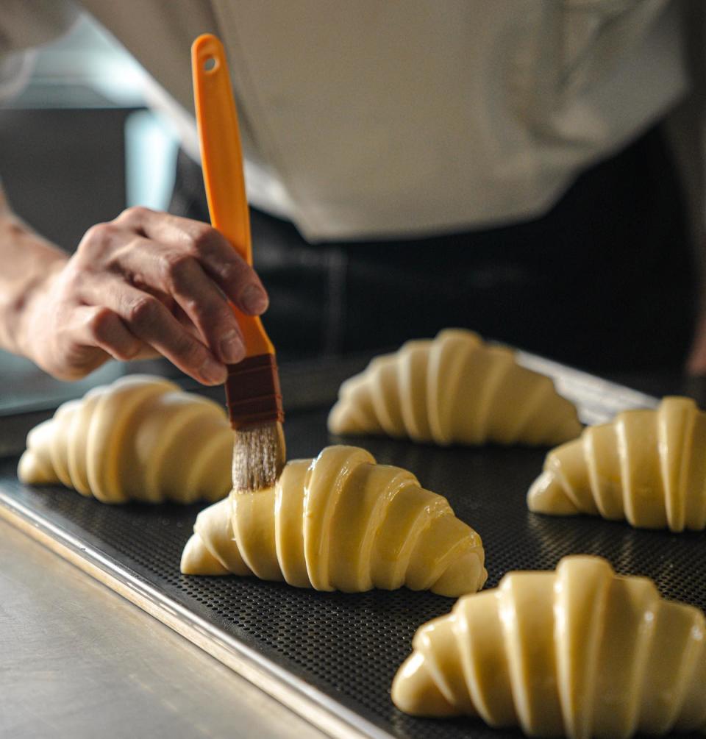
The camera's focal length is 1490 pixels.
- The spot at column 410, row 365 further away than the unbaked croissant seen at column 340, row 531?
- Yes.
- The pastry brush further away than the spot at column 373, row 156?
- No.
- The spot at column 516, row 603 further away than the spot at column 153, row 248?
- No.
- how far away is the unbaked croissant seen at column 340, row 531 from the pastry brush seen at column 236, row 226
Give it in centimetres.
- 15.1cm.
